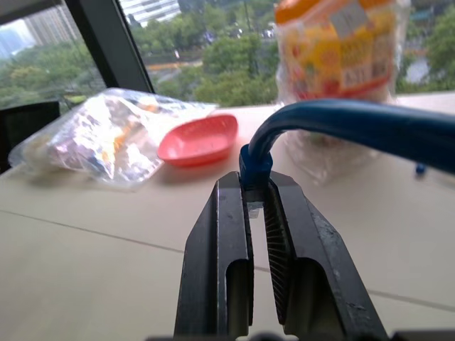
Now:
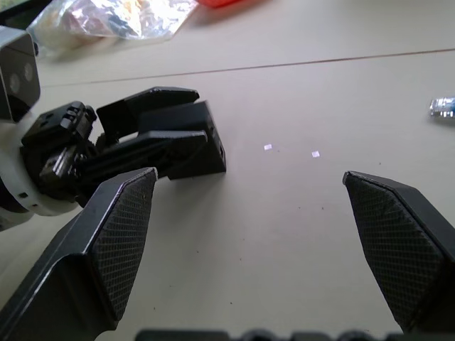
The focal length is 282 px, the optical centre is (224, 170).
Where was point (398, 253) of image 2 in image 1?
on the gripper
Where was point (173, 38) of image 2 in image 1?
[138, 190]
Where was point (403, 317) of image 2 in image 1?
on the gripper
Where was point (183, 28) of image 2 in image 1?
[149, 182]
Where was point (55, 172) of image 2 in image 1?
out of view
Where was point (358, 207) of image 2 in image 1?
on the gripper
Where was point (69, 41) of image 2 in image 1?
[49, 167]
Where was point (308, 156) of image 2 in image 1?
out of view
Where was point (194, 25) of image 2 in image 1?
[159, 183]
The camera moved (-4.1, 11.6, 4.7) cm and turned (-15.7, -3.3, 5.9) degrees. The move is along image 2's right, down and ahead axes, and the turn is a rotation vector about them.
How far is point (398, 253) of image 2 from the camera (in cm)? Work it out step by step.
Same point in image 1: it moves with the camera, so can't triangulate
Estimated depth ≈ 7.0 cm
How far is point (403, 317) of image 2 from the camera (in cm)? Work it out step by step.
Same point in image 1: it moves with the camera, so can't triangulate
Estimated depth ≈ 6.7 cm
